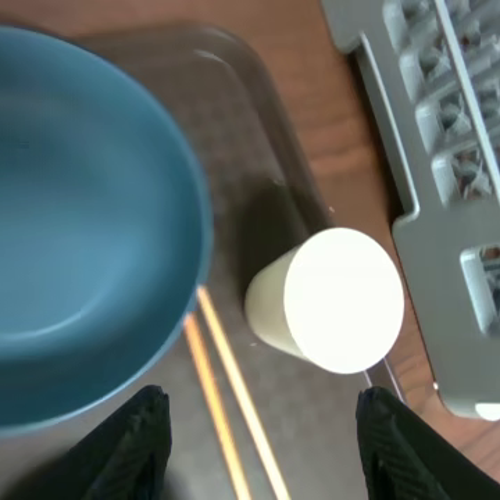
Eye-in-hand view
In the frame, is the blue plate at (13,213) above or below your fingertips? Above.
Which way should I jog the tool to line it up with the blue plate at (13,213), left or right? Left.
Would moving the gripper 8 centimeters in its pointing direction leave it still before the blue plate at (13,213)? Yes.
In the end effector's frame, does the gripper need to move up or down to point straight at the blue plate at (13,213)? Down.
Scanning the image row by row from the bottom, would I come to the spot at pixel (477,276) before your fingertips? No.
